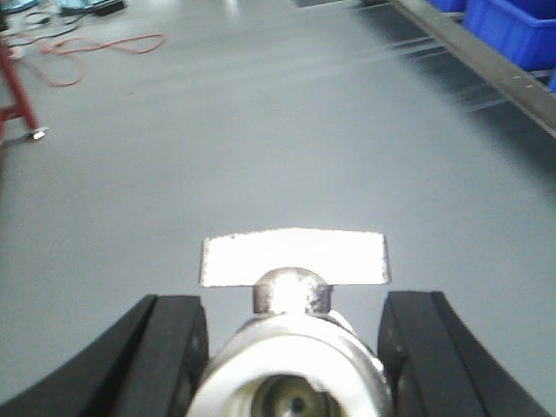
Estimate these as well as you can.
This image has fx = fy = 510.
Give the 3D distance separating the point at (401, 105) and the point at (120, 126). 1.21m.
Find the depth of the point at (204, 374). 0.11m.
Find a flat handle and give the pixel. (295, 256)
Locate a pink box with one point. Pink box not found.
